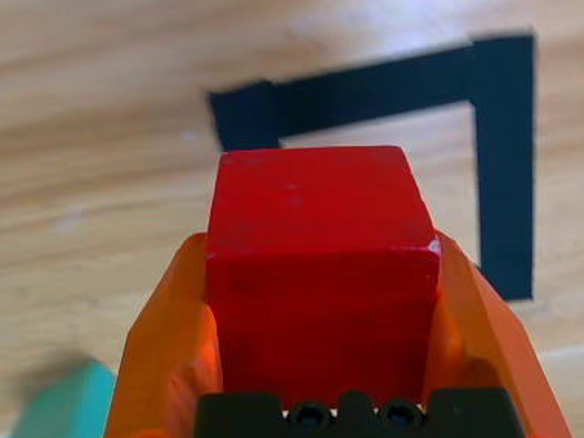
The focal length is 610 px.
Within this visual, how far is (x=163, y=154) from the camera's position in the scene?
0.201 metres

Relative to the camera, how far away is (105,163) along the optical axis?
0.662 ft

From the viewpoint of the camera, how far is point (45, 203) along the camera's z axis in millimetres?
208

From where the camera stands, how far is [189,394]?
0.322 feet

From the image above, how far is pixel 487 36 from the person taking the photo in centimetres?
18.5

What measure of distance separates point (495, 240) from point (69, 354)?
170 millimetres

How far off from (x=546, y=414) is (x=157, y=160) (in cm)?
14.7

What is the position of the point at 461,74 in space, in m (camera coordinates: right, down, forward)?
(0.053, -0.045, 0.190)

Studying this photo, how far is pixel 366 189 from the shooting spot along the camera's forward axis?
4.71 inches

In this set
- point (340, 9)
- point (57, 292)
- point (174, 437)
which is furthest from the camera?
point (57, 292)

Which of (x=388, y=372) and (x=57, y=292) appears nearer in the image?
(x=388, y=372)

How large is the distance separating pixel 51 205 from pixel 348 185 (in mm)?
129

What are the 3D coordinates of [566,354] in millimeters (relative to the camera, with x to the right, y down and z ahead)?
(111, 55, 246)

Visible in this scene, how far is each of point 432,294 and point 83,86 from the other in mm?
133

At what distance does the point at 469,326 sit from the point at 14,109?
15.8 centimetres

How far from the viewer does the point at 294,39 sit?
0.184 m

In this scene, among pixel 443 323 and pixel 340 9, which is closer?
pixel 443 323

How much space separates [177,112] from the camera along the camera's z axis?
0.636 feet

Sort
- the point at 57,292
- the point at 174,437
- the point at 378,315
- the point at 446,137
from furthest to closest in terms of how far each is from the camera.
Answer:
the point at 57,292 → the point at 446,137 → the point at 378,315 → the point at 174,437

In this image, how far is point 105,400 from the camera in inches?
9.21

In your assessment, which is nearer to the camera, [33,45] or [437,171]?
[33,45]

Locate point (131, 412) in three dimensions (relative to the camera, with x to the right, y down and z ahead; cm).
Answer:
(-2.4, 2.9, 9.0)

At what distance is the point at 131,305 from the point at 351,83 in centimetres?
11.6
